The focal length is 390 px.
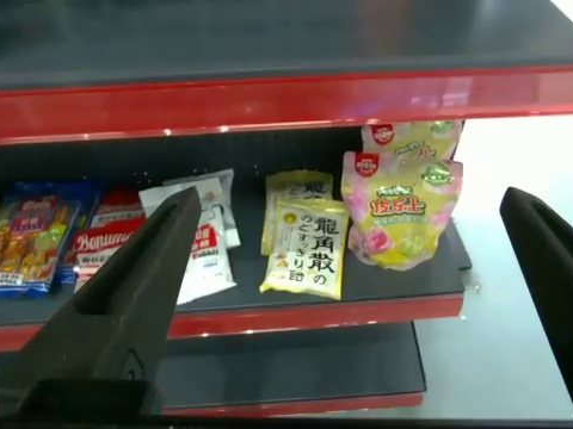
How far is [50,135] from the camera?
32.7 centimetres

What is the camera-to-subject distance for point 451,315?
0.645m

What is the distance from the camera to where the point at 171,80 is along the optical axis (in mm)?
311

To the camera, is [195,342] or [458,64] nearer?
[458,64]

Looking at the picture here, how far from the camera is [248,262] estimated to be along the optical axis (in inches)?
27.12

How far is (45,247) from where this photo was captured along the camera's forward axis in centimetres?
71.1

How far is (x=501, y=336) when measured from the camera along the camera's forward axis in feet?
3.481

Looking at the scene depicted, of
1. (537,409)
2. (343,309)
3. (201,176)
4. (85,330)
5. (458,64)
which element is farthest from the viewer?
(537,409)

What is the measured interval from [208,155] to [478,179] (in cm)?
102.9

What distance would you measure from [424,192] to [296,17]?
12.24 inches

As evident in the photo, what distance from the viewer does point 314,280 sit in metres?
0.638

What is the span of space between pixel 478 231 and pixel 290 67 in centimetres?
115.1

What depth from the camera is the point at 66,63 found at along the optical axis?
34.0cm

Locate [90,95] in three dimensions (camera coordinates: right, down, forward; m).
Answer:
(-0.149, -0.091, 0.313)

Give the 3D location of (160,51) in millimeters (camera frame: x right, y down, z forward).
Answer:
(-105, -137, 340)

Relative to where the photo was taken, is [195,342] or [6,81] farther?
[195,342]

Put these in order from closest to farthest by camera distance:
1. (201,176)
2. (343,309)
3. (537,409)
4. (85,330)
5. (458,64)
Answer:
(85,330), (458,64), (343,309), (201,176), (537,409)

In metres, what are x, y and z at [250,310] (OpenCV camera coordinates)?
(-0.057, 0.156, 0.641)

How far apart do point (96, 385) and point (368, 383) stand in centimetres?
96.8

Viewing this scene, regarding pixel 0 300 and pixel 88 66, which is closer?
pixel 88 66

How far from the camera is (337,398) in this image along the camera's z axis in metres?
0.917

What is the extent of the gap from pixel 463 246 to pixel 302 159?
71.2 centimetres

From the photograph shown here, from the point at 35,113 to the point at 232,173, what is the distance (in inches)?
18.94
